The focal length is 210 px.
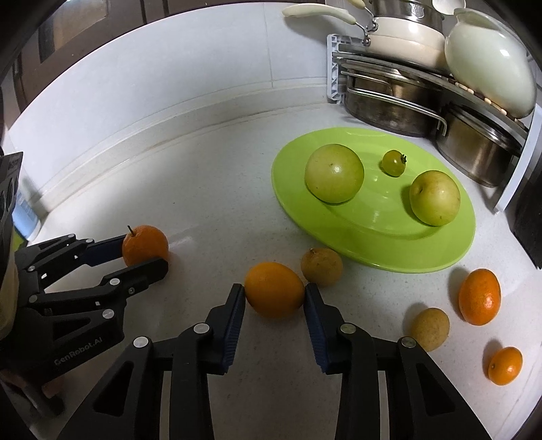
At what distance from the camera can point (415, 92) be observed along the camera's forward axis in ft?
0.70

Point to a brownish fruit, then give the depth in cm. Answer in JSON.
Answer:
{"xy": [322, 266], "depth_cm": 12.1}

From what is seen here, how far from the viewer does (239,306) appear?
100 millimetres

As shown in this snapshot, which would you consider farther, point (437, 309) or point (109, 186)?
point (109, 186)

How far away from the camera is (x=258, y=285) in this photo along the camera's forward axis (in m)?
0.11

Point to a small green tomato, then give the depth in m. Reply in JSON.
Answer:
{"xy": [393, 163], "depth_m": 0.186}

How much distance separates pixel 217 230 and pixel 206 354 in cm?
12.3

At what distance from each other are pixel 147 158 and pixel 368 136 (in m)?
0.35

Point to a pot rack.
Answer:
(418, 71)

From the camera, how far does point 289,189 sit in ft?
0.57

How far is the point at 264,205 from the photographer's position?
0.625 ft

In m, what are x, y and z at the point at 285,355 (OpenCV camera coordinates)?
(0.007, 0.073, 0.109)

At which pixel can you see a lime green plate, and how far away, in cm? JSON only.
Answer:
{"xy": [369, 250], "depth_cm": 13.1}

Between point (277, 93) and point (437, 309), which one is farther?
point (277, 93)

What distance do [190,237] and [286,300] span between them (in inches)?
4.32

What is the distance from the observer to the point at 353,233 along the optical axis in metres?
0.15

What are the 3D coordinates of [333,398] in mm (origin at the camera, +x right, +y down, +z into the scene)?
(34, 95, 88)

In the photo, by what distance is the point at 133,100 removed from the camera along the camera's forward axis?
0.25 m

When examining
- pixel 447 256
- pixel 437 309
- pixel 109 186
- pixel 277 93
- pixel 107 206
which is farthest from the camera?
pixel 277 93

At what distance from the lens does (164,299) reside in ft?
0.45

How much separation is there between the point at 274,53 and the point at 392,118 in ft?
0.82
